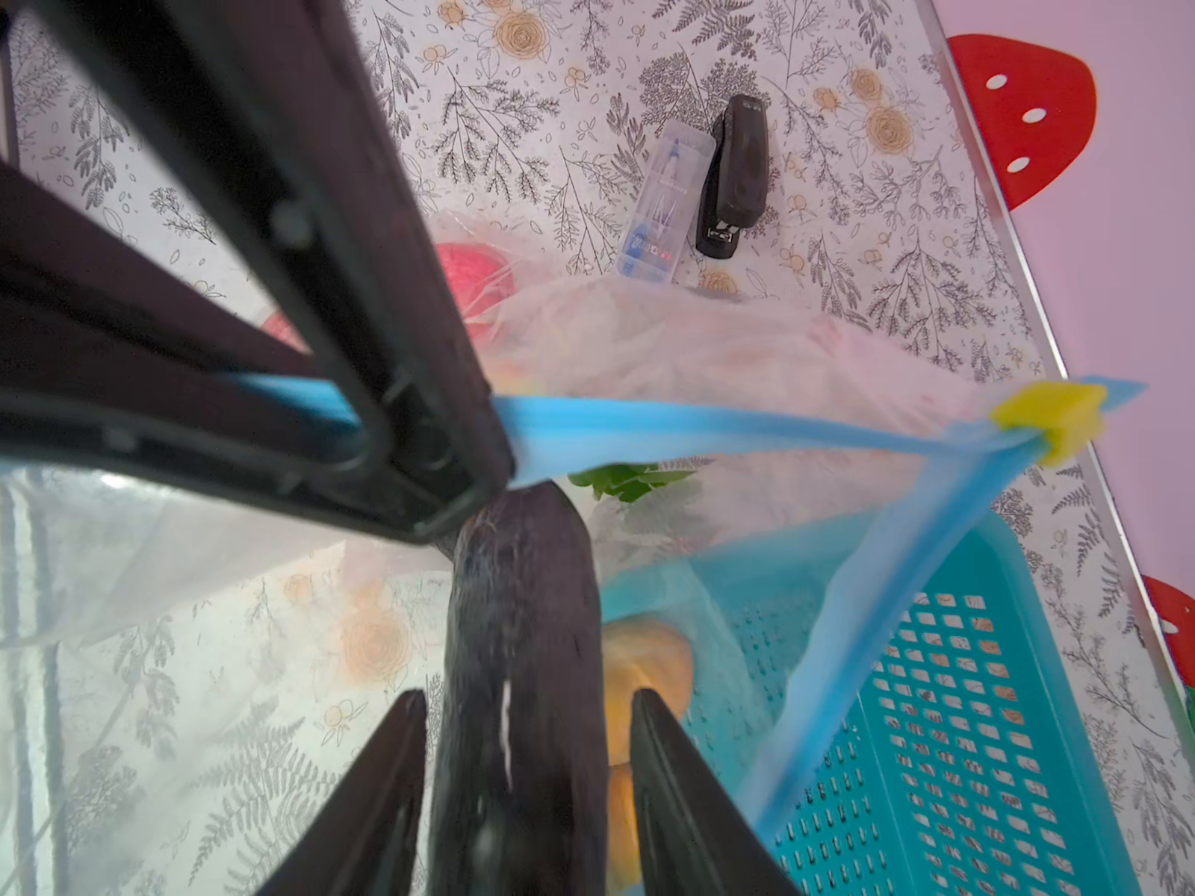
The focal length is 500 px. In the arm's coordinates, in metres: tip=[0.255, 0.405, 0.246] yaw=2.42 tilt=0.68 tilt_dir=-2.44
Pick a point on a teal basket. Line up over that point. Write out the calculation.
Teal basket: pixel (956, 797)
Spot straight below the gripper: (522, 723)
Offset right in the image ≈ 0.267 m
Offset up in the image ≈ -0.102 m
Image right, in the arm's axes = (cos(yaw), sin(yaw)) = (cos(2.42), sin(2.42)) = (-0.751, 0.661)
Image up, in the arm's axes = (-sin(yaw), cos(yaw)) = (-0.661, -0.751)
Move = offset right × image right + offset up × image up = 0.267 × (-0.751, 0.661) + (-0.102) × (-0.661, -0.751) = (-0.133, 0.253) m
New position = tip + move = (0.255, 0.405) + (-0.133, 0.253) = (0.122, 0.658) m
Length of the move = √((-0.133)² + 0.253²) = 0.286 m
Lined up to begin with (within 0.02 m)? 0.286 ≥ 0.02, so no
